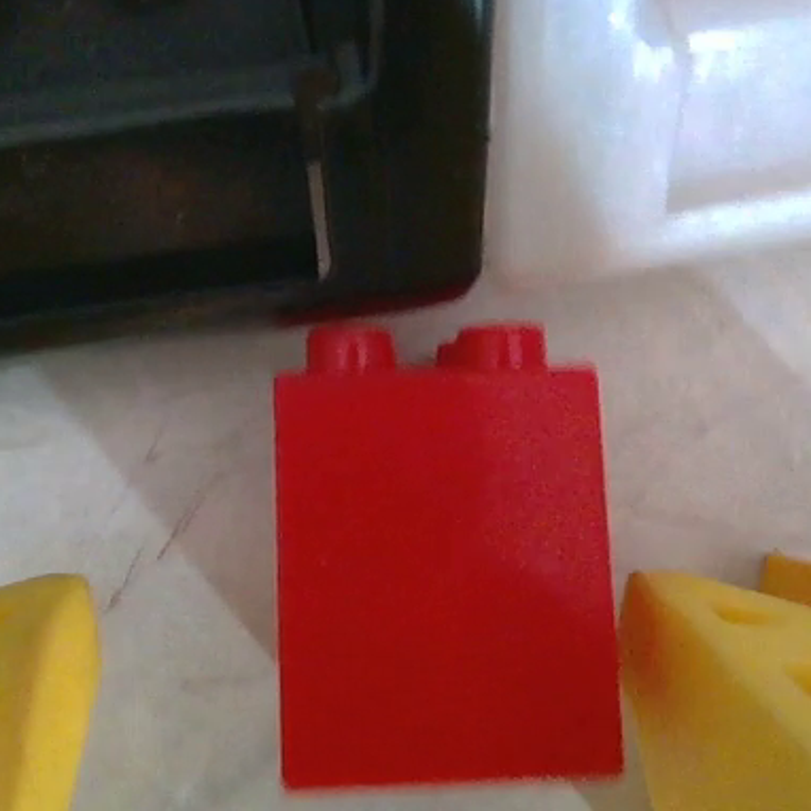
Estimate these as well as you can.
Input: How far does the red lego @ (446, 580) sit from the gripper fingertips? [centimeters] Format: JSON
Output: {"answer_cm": 2.0}
